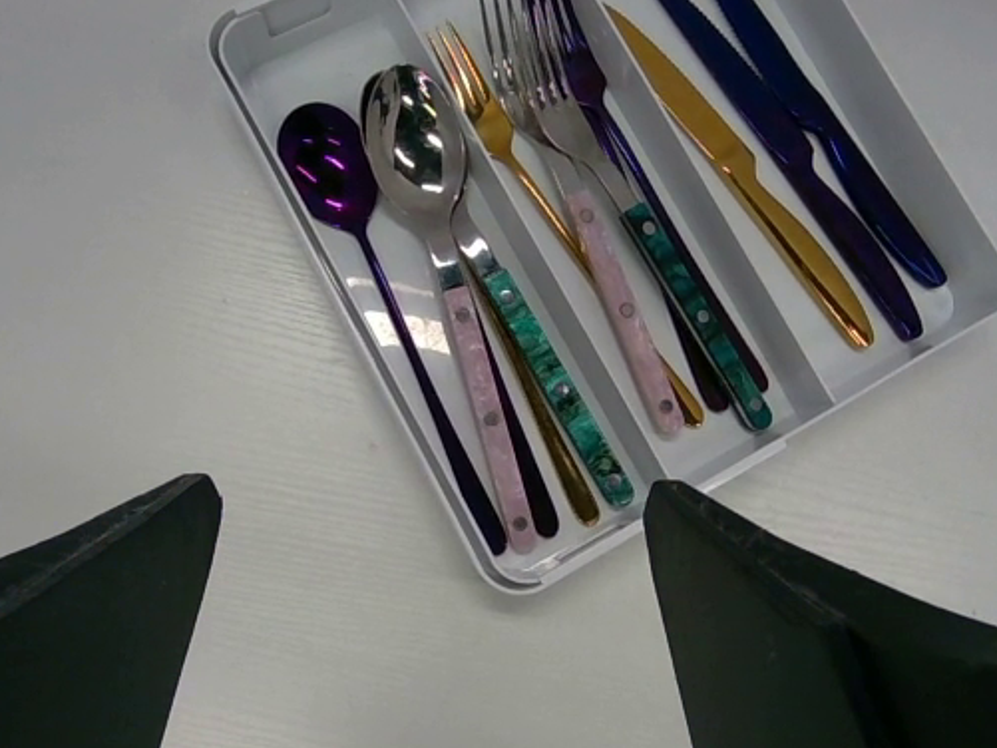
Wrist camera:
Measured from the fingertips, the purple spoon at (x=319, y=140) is 23 cm away.
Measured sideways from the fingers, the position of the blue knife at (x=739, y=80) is 14 cm to the right.
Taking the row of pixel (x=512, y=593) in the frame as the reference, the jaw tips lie above it.
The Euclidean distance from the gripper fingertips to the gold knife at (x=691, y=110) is 29 cm.
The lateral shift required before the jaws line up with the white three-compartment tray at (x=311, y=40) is 6 cm to the left.
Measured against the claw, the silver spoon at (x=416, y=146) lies left.
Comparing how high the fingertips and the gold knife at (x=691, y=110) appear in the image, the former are lower.
